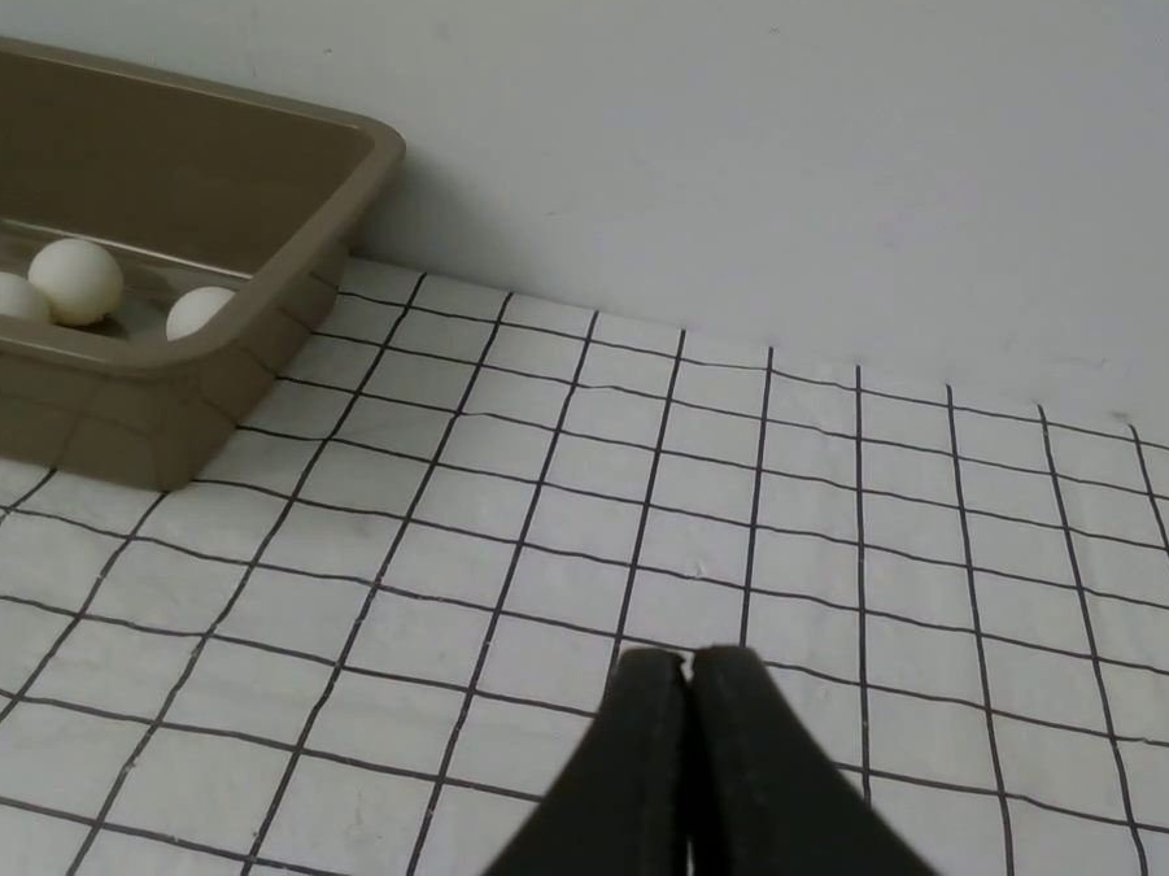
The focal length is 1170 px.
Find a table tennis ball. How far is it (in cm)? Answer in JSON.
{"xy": [73, 267], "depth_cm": 54.1}
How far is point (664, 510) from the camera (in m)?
0.518
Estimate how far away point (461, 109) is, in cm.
58.8
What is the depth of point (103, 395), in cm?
43.8
